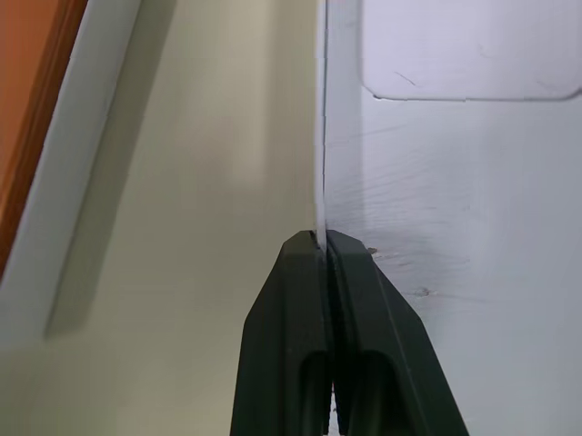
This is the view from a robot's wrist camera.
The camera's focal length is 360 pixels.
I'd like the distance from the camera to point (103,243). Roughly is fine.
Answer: It's about 12 cm away.
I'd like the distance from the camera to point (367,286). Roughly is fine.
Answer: It's about 7 cm away.
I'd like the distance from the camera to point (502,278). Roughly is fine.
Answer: It's about 10 cm away.
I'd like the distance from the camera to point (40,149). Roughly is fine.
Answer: It's about 10 cm away.
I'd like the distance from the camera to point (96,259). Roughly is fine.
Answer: It's about 12 cm away.
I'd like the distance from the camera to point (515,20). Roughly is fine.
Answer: It's about 11 cm away.
